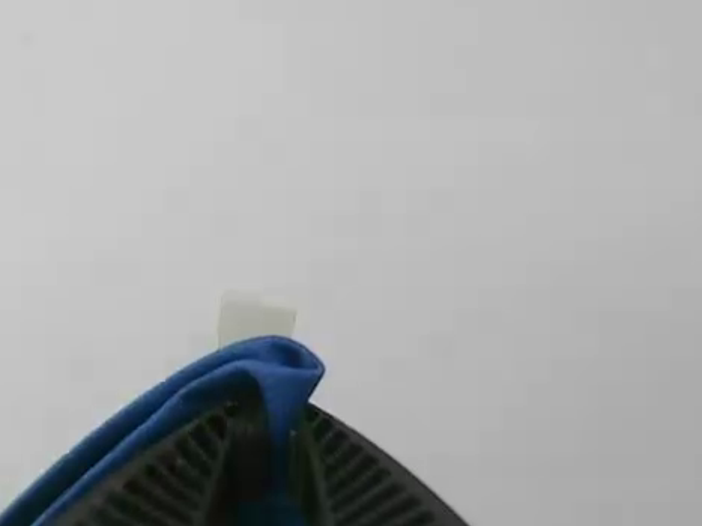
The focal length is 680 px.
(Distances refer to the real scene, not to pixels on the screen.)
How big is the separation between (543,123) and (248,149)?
0.786 feet

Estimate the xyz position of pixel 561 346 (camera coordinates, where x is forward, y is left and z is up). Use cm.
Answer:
(57.2, -17.6, -7.0)

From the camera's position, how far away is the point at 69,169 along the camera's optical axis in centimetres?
53.9

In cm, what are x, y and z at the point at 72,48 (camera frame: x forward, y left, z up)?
(53.5, 21.9, 16.9)

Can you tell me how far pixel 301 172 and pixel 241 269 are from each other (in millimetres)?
94

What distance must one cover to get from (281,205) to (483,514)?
31.2 cm

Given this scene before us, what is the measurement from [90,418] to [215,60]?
308 millimetres

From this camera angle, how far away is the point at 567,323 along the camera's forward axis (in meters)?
0.57

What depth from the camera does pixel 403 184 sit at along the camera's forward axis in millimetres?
560

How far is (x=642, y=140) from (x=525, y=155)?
0.312 feet

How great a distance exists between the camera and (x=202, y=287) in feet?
1.80

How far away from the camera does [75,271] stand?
1.775 feet

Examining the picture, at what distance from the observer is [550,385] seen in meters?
0.57

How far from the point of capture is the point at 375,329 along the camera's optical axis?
56.4 cm

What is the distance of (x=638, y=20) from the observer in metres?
0.56

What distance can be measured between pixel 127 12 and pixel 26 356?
0.942 ft

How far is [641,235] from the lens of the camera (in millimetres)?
569

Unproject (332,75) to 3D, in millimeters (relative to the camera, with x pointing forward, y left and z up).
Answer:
(552, 15, 151)
